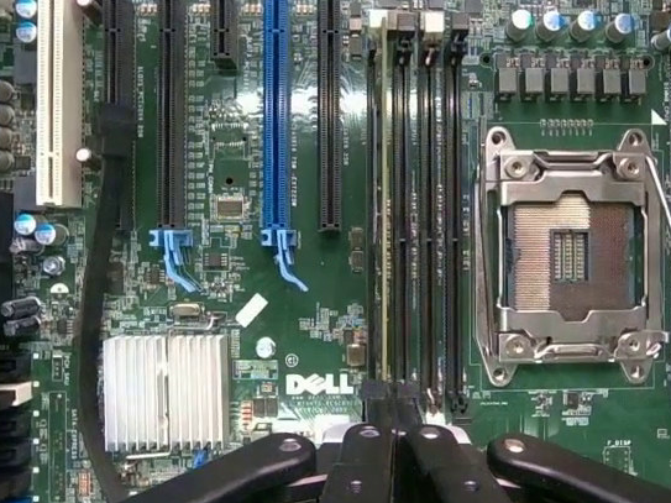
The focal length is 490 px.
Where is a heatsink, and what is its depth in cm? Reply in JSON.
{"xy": [166, 382], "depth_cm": 18.4}
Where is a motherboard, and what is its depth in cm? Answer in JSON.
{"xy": [281, 174], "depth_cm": 18.5}
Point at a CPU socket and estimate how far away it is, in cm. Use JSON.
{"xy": [569, 258], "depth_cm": 19.4}
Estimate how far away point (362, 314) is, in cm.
19.3
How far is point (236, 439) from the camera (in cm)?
19.1
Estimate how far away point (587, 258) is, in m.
0.193
